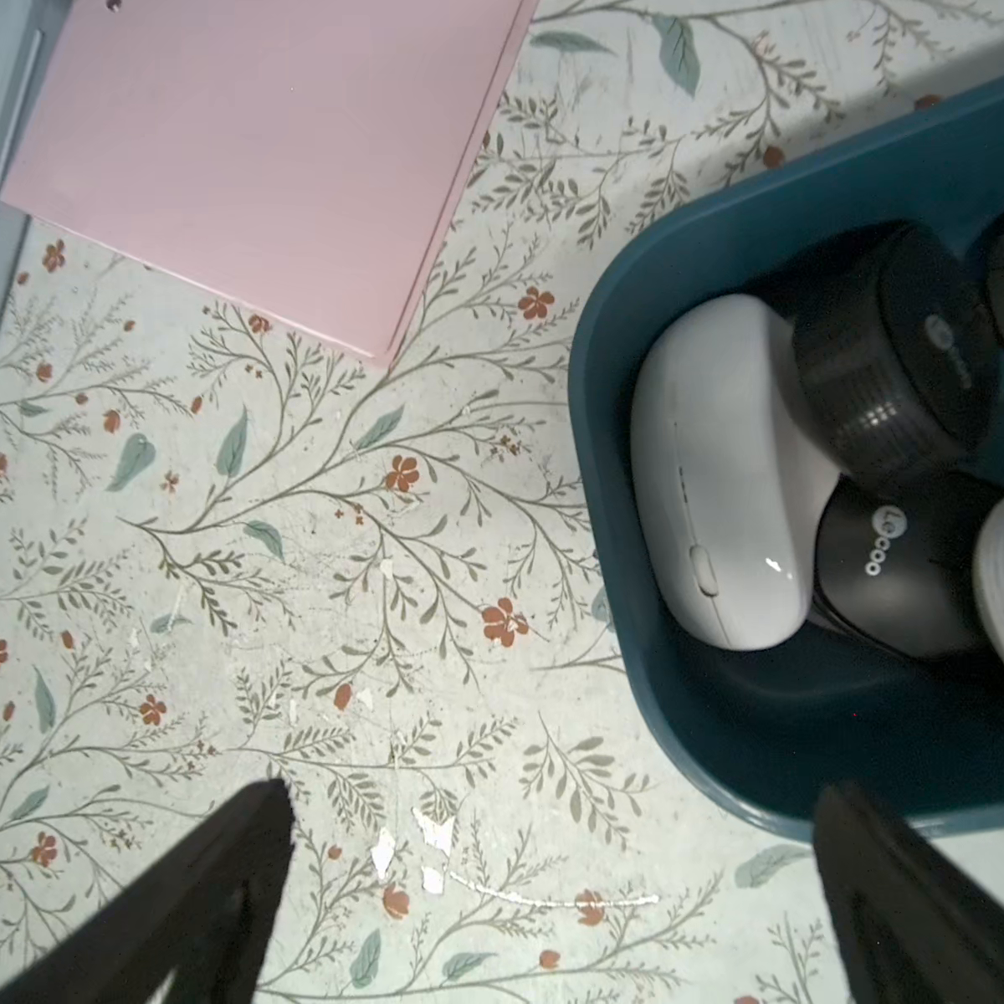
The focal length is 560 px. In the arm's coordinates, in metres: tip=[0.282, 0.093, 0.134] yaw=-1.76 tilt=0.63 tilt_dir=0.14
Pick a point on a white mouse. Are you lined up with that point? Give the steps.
White mouse: pixel (736, 478)
Where the gripper would land if lowered straight down: (637, 677)
Gap right in the picture ≈ 0.036 m
Gap up in the picture ≈ 0.064 m
Picture right, in the arm's axes = (cos(yaw), sin(yaw)) = (cos(-1.76), sin(-1.76)) = (-0.188, -0.982)
Picture up, in the arm's axes = (-sin(yaw), cos(yaw)) = (0.982, -0.188)
Move = gap right · picture right + gap up · picture up = 0.036 · (-0.188, -0.982) + 0.064 · (0.982, -0.188) = (0.056, -0.047) m
Goal = tip + move = (0.282, 0.093) + (0.056, -0.047) = (0.338, 0.046) m
Length of the move = √(0.056² + (-0.047)²) = 0.073 m
Lined up (within 0.02 m)? 0.073 ≥ 0.02, so no
